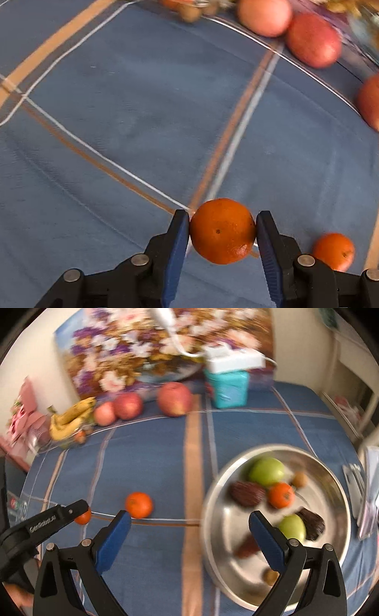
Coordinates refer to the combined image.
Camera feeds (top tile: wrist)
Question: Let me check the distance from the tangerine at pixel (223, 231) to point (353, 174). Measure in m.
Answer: roughly 0.191 m

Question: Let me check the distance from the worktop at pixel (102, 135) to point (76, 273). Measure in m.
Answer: roughly 0.129 m

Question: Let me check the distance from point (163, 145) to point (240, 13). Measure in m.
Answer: roughly 0.201 m

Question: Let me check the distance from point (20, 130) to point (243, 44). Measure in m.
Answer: roughly 0.251 m

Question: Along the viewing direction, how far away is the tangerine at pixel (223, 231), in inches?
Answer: roughly 4.2 in

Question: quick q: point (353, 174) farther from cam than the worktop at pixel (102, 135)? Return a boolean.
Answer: true

